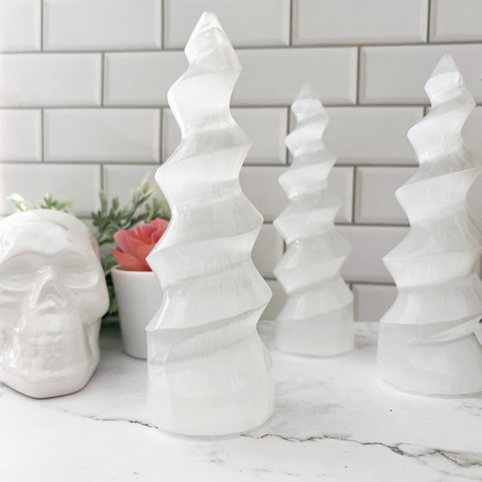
[request] The white subway tile at (253, 127) is how far from the camera?
[reply] 88.7cm
[request] What's the distance from my viewpoint to the small white ceramic pot at (136, 307)?
[reply] 74.6cm
[request] Looking at this photo, what's the depth of the pink rose flower at (137, 244)?
[reply] 74.6cm
[request] Compared with the point at (295, 249), is the point at (196, 248) closer to the camera? Yes or no?
[reply] yes
[request] Which is more close to camera, the point at (338, 328) or the point at (323, 58)?
[reply] the point at (338, 328)
[request] What's the length of the vector from the white subway tile at (253, 127) to the small white ceramic pot at (136, 307)?
[reply] 26.4cm
